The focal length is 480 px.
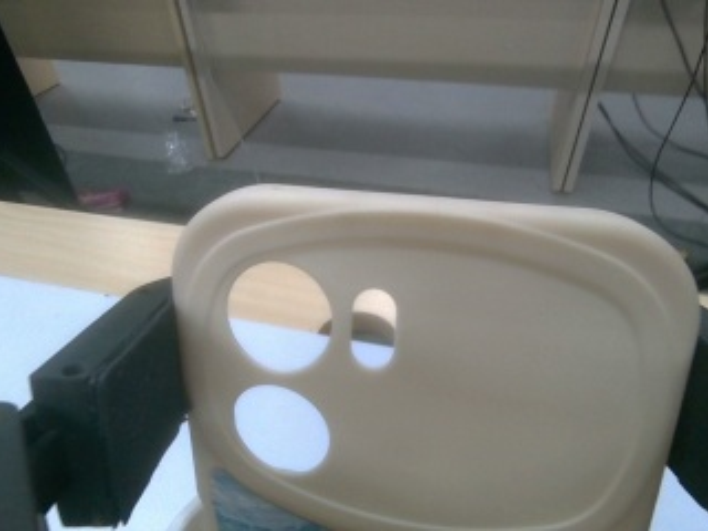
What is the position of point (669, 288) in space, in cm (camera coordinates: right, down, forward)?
(4.5, 0.3, 6.8)

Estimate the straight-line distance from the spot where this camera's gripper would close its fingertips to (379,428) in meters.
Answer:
0.04

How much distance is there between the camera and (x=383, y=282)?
0.07 m

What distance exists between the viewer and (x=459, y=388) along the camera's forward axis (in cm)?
7.7

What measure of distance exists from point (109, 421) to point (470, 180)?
5.239 feet

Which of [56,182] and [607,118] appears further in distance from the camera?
[607,118]

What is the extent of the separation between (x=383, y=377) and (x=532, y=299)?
0.03 metres

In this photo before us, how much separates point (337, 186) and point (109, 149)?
0.94 meters

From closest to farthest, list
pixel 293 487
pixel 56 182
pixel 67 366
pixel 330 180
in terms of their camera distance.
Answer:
1. pixel 67 366
2. pixel 293 487
3. pixel 56 182
4. pixel 330 180

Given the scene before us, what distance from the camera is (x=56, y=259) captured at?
1.166 feet

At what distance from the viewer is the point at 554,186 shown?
1.50m

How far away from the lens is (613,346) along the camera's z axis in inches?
2.81

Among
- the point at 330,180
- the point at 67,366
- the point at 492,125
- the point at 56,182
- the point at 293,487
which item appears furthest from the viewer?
the point at 492,125

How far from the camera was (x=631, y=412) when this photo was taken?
0.07 metres

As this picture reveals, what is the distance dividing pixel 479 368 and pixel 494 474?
21 mm

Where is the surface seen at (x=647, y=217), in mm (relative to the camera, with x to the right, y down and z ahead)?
(851, -138, 1388)

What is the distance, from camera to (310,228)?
0.239ft

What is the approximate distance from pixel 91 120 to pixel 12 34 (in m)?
0.45

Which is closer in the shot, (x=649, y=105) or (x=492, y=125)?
(x=649, y=105)

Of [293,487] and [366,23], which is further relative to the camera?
[366,23]

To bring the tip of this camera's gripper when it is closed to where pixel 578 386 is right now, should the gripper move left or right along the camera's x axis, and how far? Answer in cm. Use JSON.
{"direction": "right", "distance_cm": 2.6}

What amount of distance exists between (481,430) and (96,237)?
374mm

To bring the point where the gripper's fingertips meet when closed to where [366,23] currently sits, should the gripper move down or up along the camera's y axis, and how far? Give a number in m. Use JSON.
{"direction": "up", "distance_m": 0.682}

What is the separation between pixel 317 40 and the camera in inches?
55.08

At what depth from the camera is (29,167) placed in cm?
128.6

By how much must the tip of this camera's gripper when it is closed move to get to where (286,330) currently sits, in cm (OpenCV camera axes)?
(-4.7, 3.1, 16.2)

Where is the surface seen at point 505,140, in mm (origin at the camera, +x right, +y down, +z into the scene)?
(562, -464, 1781)
